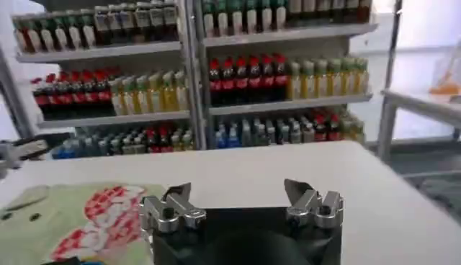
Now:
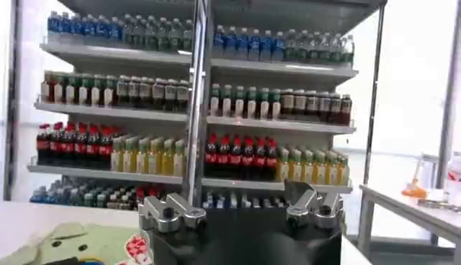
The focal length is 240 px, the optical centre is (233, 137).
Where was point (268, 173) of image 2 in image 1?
[279, 92]
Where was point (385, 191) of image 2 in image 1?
[410, 94]
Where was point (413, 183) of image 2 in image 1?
[446, 79]
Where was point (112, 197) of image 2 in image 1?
[125, 141]
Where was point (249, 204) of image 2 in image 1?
[262, 127]
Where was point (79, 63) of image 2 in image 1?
[47, 0]
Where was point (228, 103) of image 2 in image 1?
[224, 18]
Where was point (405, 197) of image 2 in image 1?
[434, 96]
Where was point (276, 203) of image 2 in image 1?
[291, 122]
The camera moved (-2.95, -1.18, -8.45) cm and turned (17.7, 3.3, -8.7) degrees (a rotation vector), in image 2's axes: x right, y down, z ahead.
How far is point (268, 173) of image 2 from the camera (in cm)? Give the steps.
Match in image 1: (279, 92)
Lens distortion: small
With the camera's turn undone = (279, 92) rotated by (-17.7, -3.3, 8.7) degrees = (265, 173)
Parallax in x = 265 - 268 = -3 px, too small to triangulate
Estimated depth: about 143.7 cm
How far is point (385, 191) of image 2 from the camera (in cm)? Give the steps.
Match in image 1: (410, 94)
Lens distortion: small
With the camera's turn undone = (410, 94) rotated by (-17.7, -3.3, 8.7) degrees = (390, 194)
Parallax in x = 390 - 385 = 5 px, too small to triangulate
Estimated depth: about 115.3 cm
